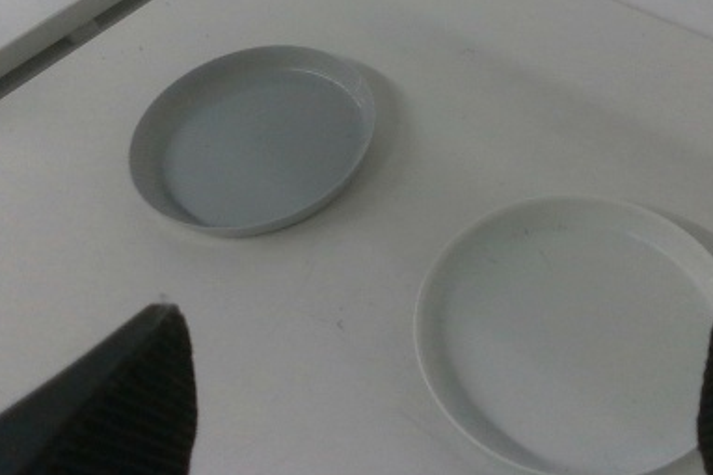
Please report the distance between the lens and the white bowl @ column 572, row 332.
approximately 49.4 centimetres
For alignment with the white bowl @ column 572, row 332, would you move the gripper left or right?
right
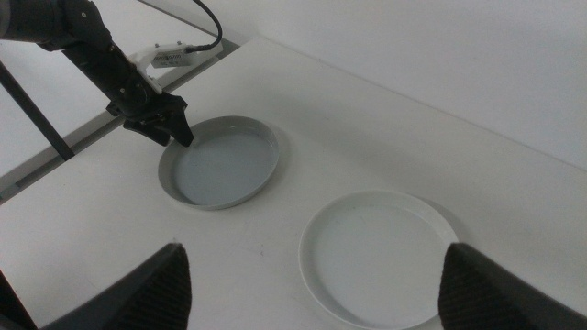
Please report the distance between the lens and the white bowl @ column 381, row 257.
approximately 49.2 centimetres
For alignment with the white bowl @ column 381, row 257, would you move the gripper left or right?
right
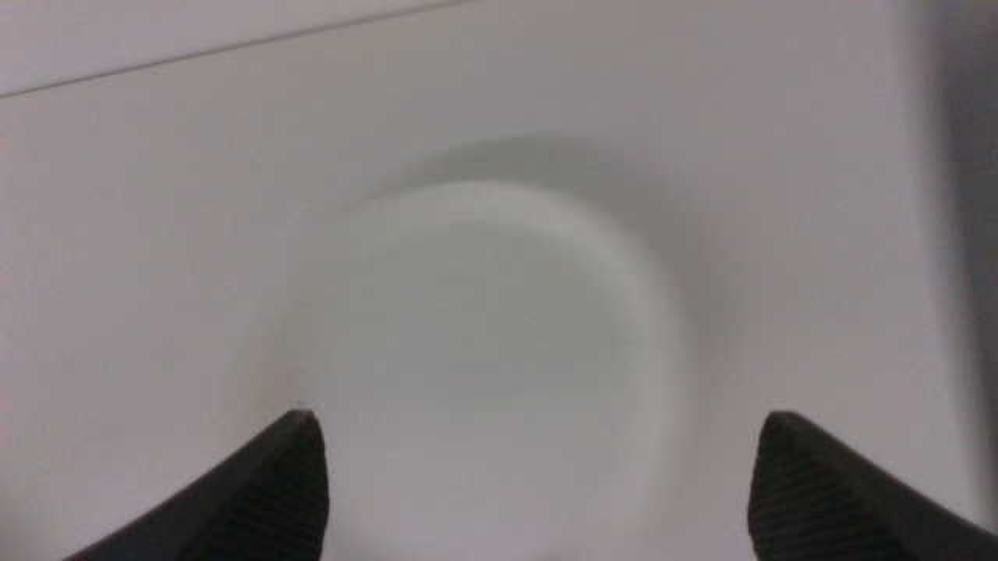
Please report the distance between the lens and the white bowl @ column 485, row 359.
approximately 30.6 centimetres
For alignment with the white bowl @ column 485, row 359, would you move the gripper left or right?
left
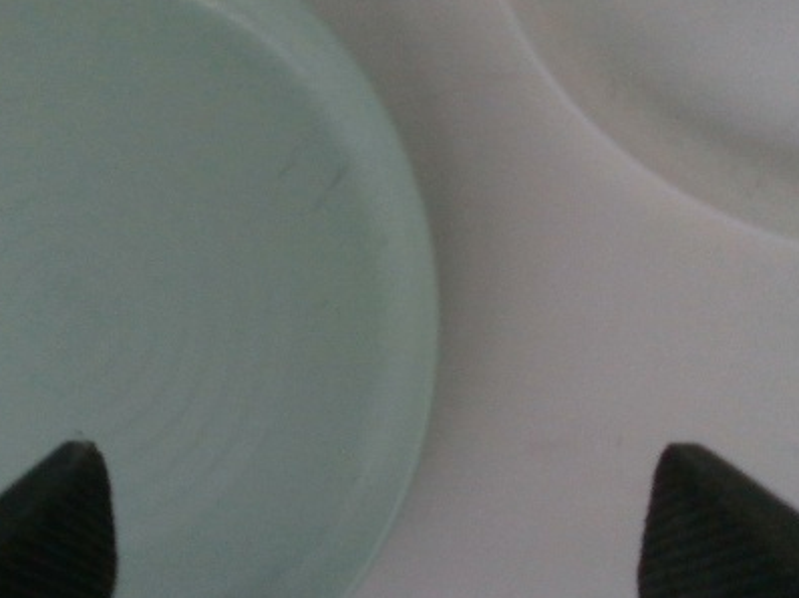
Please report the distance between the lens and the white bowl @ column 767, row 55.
approximately 19.3 centimetres
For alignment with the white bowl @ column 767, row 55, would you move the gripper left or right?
right
